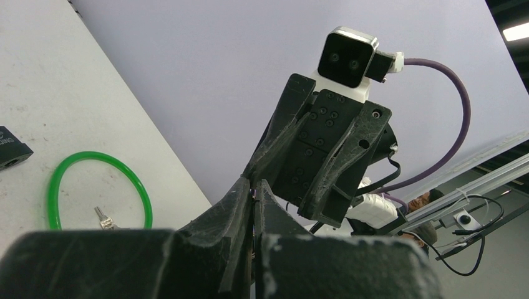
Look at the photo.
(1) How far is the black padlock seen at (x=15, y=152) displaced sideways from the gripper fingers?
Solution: 12.1 inches left, more or less.
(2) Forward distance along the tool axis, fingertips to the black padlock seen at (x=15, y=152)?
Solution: 5.0 inches from the fingertips.
